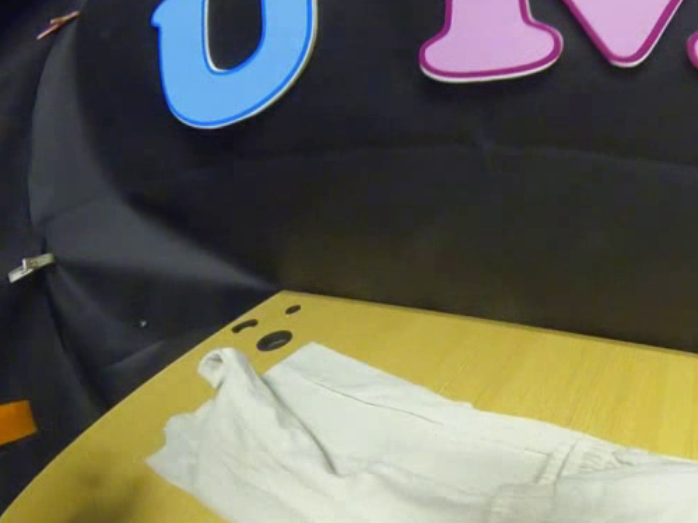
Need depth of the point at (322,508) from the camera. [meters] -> 0.315 m from the camera.
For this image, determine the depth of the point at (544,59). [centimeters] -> Roughly 31.0 cm from the viewpoint.
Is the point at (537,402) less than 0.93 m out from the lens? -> yes
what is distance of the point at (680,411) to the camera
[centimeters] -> 29.6 cm.
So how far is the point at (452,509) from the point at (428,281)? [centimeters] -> Roughly 32.9 cm in a straight line.
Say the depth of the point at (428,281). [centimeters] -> I'd say 54.7 cm.
